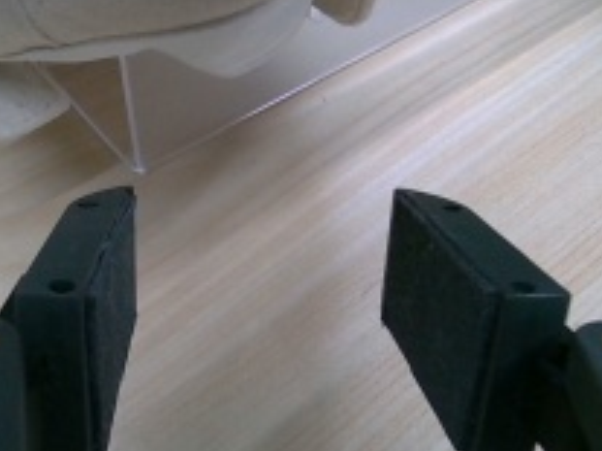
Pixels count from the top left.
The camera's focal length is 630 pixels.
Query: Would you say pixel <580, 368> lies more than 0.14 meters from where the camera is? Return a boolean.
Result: false
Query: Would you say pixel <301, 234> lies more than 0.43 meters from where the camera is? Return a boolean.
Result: false
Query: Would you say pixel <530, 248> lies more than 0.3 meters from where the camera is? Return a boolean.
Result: false
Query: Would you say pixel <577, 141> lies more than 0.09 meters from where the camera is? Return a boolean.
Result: true
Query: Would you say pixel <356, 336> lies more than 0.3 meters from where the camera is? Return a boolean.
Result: false
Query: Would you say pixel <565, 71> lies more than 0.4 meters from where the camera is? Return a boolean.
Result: false
